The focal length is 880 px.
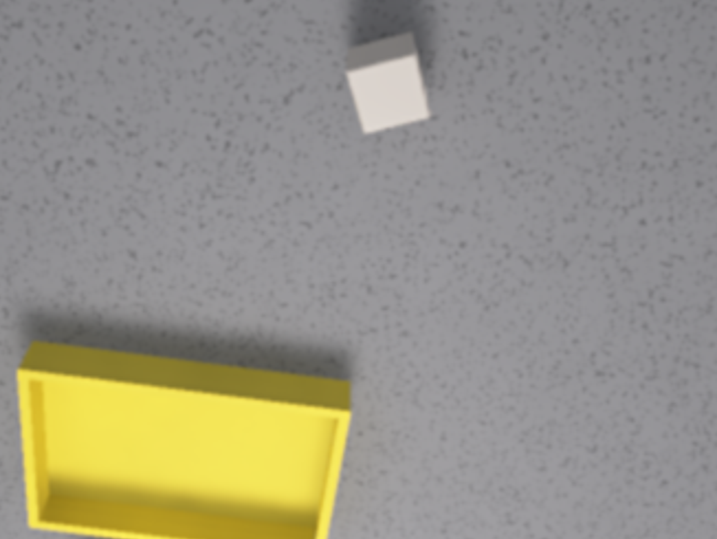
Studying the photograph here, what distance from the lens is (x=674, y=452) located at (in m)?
0.522

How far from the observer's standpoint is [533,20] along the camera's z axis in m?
0.384

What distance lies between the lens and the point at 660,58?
1.290ft

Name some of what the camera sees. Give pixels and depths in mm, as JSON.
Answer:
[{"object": "tray", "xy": [181, 449], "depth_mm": 522}, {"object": "cube", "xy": [388, 82], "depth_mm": 369}]

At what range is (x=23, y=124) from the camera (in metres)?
0.412

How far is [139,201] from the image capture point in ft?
1.424

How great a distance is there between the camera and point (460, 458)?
20.75 inches

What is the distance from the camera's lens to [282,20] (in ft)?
1.261

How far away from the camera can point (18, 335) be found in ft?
1.577
